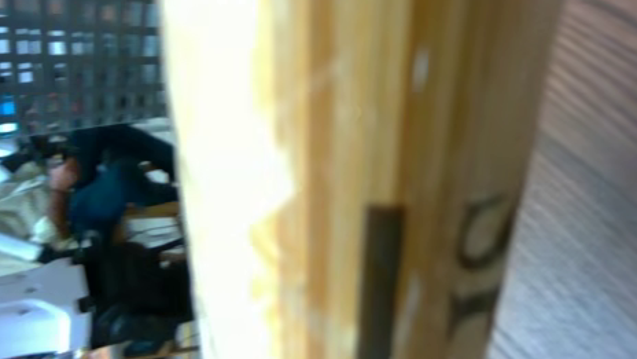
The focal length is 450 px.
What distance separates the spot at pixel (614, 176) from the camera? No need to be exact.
19 cm
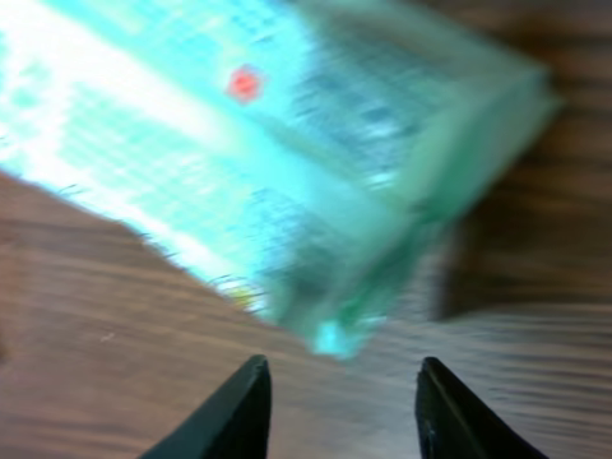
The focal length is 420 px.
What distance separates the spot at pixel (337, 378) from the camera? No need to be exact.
12 cm
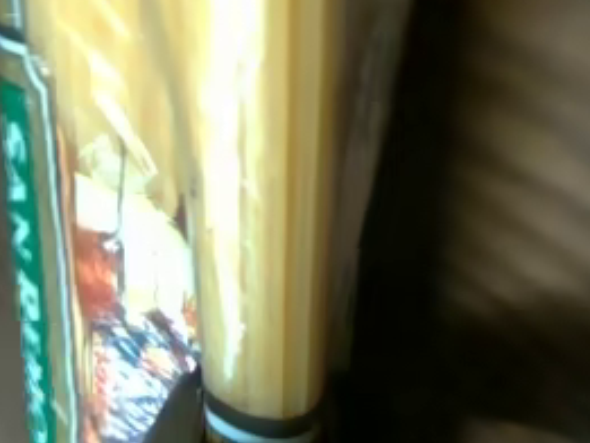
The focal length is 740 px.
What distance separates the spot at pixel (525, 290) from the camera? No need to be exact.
9 cm
